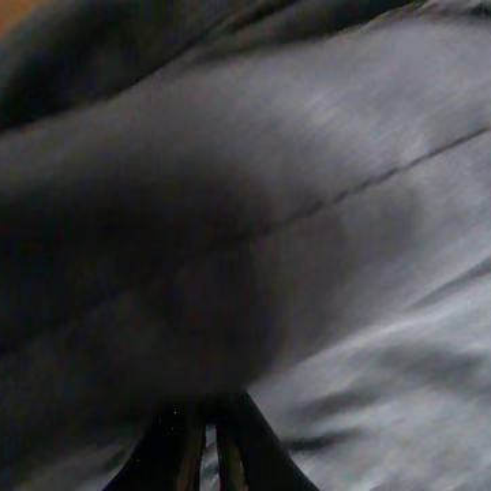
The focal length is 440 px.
### What planar nudge makes the fingers point straight at the cloth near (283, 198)? Round it. Use a full sentence.
The in-plane displacement between the gripper axis and the cloth amounts to 2 centimetres right and 4 centimetres up.

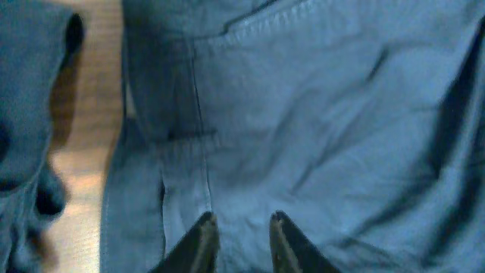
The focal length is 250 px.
### What planar nudge makes the fingers point straight at the cloth near (307, 114)? Round it. Use a full sentence.
The in-plane displacement between the gripper axis and the cloth near (307, 114) amounts to 5 centimetres right and 0 centimetres up.

